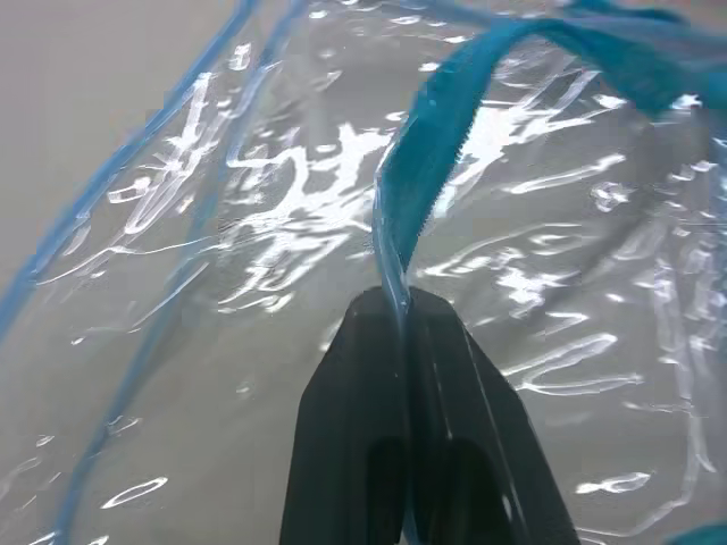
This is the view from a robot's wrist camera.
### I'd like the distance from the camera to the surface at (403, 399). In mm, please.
63 millimeters.

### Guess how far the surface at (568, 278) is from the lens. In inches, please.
5.4 inches.

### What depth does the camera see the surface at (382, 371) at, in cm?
6.6 centimeters.

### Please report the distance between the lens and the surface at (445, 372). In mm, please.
65 millimeters.

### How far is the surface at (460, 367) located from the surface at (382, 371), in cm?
1.2 centimeters.

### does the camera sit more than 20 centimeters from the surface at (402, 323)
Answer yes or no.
No.

